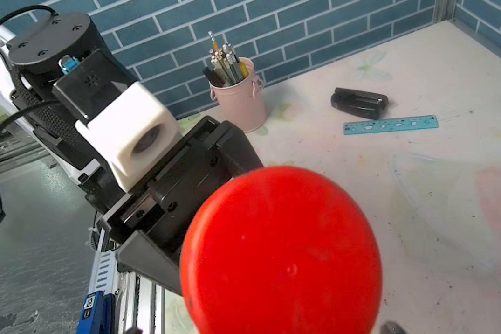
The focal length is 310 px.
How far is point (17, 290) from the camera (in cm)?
56.7
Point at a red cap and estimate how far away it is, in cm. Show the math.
Pixel: (281, 267)
Edges: (194, 322), (372, 232)
Size in the image = √((372 - 194)² + (322 - 232)²) = 199 px
Real size ≈ 6.2 cm
Distance = focal length × real size / size in the image = 310 × 6.2 / 199 = 9.7 cm
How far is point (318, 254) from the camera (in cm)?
9.8
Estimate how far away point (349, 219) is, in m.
0.102
